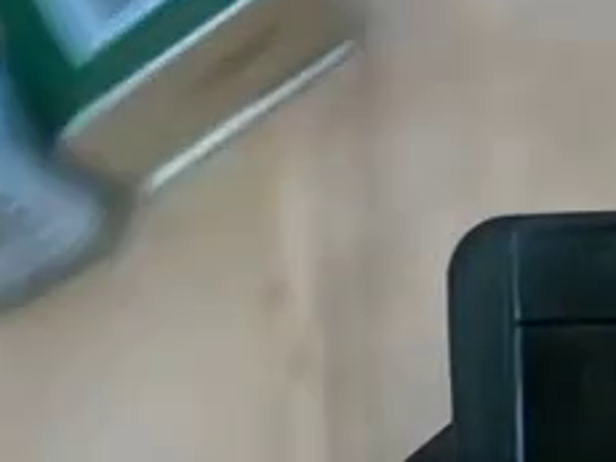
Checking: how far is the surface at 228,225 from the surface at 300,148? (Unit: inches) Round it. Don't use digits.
one inch
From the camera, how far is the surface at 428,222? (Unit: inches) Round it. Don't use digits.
seven inches
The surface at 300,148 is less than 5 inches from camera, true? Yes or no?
no
